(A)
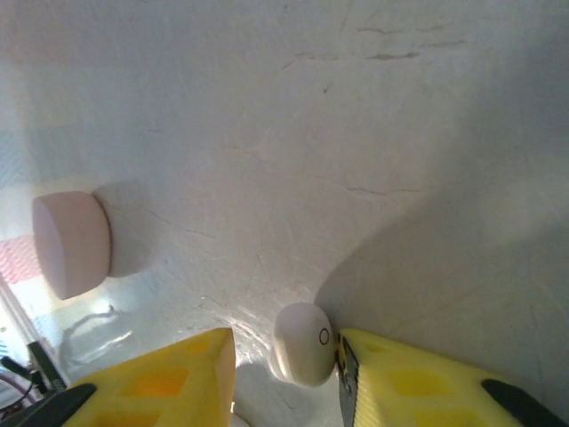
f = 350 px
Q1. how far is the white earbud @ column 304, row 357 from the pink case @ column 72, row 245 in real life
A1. 129 millimetres

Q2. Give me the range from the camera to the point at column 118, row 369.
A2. 69 millimetres

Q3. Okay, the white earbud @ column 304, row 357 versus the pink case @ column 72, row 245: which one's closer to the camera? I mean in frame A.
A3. The white earbud

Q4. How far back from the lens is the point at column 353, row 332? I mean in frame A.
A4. 85 millimetres

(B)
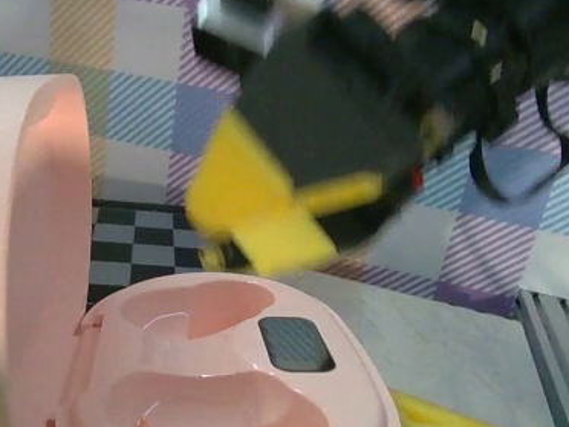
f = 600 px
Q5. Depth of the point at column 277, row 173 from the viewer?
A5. 182 millimetres

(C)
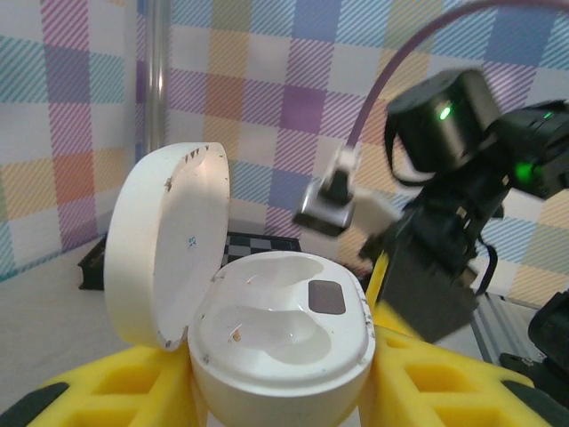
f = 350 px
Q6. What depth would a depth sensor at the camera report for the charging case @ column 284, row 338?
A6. 68 millimetres

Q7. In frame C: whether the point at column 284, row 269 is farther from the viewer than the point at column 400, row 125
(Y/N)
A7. N

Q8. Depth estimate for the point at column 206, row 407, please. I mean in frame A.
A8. 62 millimetres

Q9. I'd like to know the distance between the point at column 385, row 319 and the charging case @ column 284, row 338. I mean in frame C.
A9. 133 millimetres

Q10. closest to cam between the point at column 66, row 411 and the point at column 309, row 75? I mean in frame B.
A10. The point at column 66, row 411

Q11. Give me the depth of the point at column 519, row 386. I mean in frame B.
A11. 546 millimetres

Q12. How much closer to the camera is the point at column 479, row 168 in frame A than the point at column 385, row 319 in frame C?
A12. 124 millimetres

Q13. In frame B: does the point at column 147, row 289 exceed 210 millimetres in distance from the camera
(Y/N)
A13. N

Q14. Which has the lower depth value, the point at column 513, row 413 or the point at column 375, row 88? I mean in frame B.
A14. The point at column 375, row 88

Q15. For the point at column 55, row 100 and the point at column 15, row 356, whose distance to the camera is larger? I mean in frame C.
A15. The point at column 55, row 100

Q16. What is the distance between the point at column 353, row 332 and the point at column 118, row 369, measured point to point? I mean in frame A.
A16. 52 millimetres

